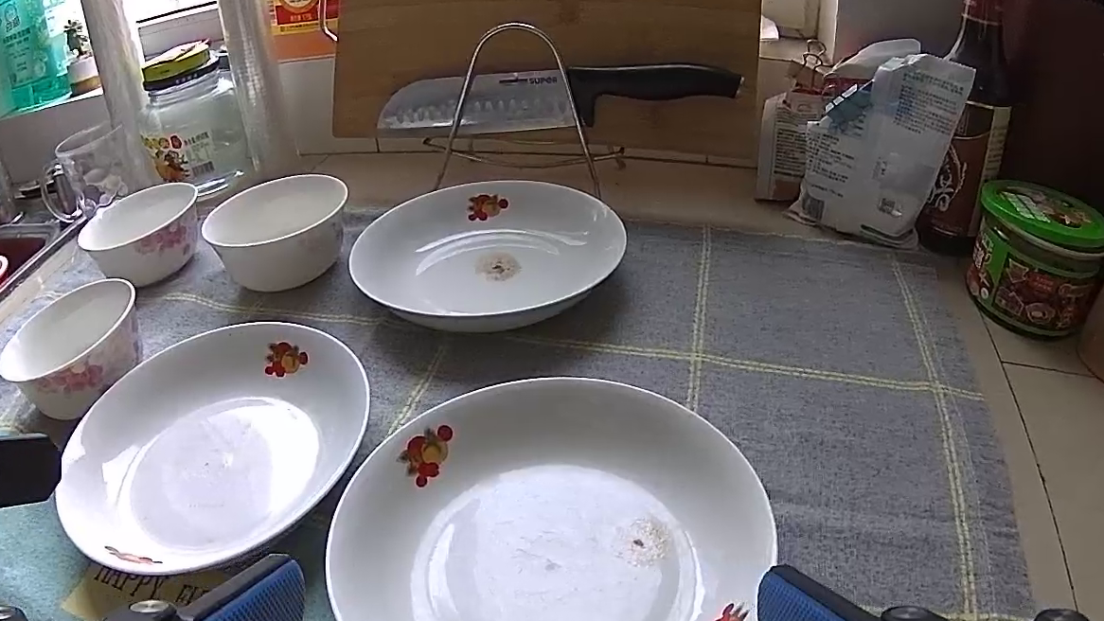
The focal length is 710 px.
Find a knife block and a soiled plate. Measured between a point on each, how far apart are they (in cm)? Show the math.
Knife block: at (1079, 59), depth ≈ 35.2 cm
Soiled plate: at (564, 572), depth ≈ 29.1 cm
Gap in the image plane ≈ 50.0 cm
Depth gap = 35.2 − 29.1 = 6.1 cm
Distance = √(gap in the image plane² + depth gap²) = √(50.0² + 6.1²) = 50.4 cm
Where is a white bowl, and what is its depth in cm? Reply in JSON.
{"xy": [285, 251], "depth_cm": 44.3}
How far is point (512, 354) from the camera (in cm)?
41.3
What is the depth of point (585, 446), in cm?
33.4
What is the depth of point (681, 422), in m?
0.32
